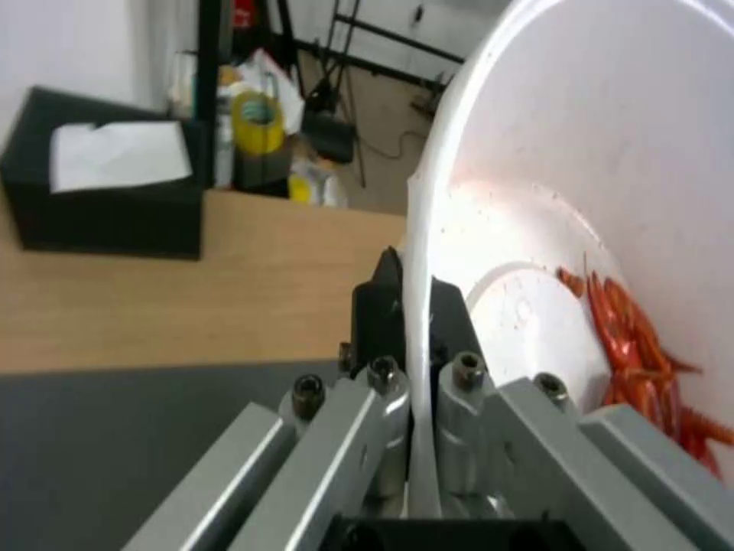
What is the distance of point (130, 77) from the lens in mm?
480

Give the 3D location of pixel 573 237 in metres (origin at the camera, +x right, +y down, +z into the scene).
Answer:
(0.127, -0.017, 0.227)

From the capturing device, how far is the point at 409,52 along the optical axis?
284.8 cm

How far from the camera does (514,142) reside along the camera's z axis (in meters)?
0.203

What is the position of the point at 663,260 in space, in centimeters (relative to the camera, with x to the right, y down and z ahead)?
(17.6, -0.6, 21.8)

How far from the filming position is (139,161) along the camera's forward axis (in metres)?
0.445

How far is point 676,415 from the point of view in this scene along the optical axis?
0.668ft

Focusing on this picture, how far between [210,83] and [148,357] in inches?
14.89

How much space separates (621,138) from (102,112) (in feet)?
1.867

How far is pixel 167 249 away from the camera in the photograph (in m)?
0.490

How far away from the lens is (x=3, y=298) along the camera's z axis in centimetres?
41.3

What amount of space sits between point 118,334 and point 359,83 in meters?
2.541

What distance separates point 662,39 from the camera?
0.586ft

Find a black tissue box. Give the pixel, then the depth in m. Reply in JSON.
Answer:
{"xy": [100, 202], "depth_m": 0.420}

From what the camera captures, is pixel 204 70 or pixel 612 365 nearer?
pixel 612 365

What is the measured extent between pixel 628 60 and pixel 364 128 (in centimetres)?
232.6

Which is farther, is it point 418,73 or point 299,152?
point 418,73
